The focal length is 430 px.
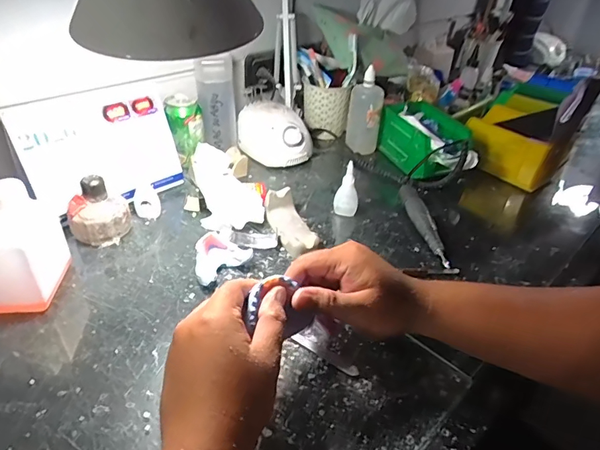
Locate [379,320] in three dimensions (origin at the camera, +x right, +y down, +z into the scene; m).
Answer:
(0.073, 0.088, 0.401)

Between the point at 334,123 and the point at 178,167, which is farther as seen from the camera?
the point at 334,123

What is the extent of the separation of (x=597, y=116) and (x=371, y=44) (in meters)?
0.59

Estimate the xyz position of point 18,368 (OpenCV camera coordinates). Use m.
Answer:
(-0.276, 0.142, 0.427)

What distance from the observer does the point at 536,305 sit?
17.15 inches

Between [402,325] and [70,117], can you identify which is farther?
[70,117]

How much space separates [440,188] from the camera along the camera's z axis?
73.0 centimetres

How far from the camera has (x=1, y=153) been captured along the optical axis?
591 millimetres

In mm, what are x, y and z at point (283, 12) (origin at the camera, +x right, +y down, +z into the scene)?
(-30, -382, 782)

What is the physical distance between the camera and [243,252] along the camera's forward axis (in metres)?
0.56

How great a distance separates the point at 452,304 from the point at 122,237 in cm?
43.0

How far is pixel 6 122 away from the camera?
1.807 ft

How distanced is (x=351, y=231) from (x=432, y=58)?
0.74m

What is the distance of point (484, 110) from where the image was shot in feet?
3.02

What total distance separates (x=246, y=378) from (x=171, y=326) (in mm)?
196

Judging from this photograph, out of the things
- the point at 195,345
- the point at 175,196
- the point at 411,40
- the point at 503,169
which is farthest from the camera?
the point at 411,40

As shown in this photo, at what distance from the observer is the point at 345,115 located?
0.86m

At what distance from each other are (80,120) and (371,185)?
1.503 ft

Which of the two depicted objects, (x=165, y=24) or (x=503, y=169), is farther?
(x=503, y=169)

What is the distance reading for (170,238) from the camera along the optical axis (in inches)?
23.87

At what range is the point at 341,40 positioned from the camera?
2.717 feet

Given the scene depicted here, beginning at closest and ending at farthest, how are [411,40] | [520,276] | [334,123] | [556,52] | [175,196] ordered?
[520,276] → [175,196] → [334,123] → [411,40] → [556,52]

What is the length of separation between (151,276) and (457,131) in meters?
0.57
